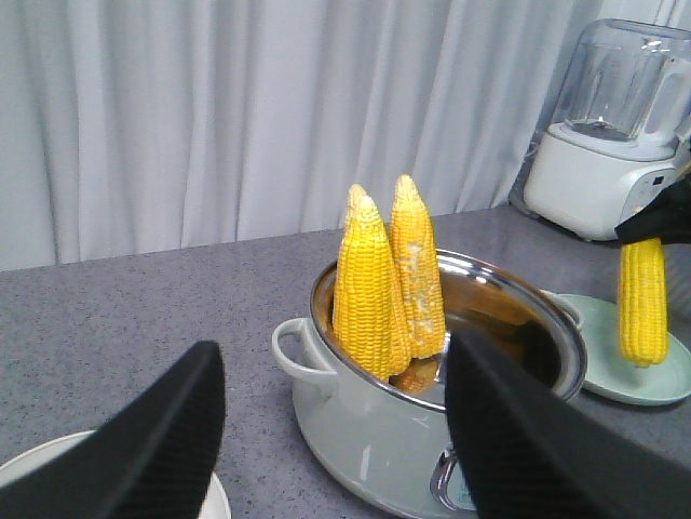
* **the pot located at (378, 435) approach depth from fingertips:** 210 millimeters
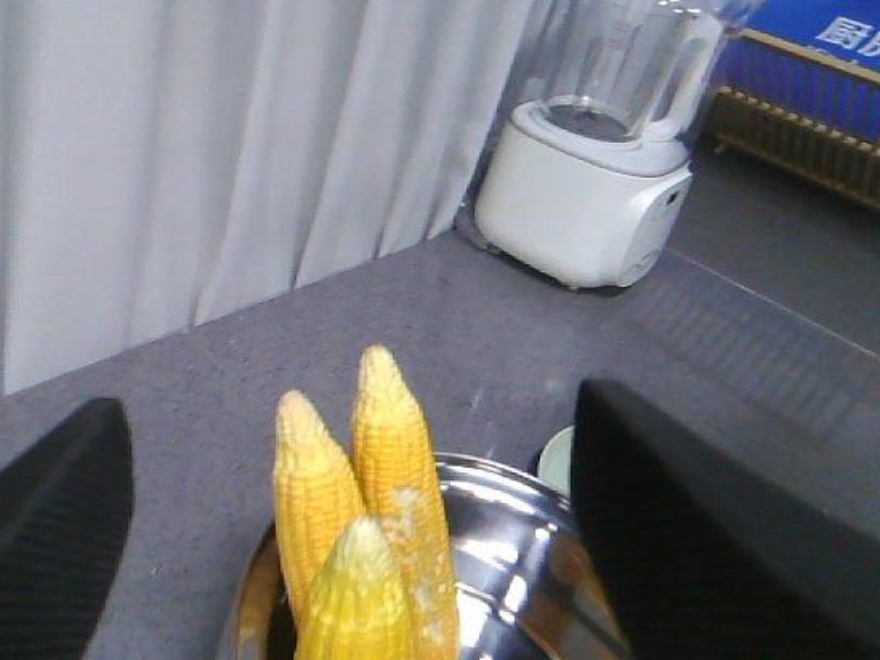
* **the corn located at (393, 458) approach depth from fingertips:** 236 millimeters
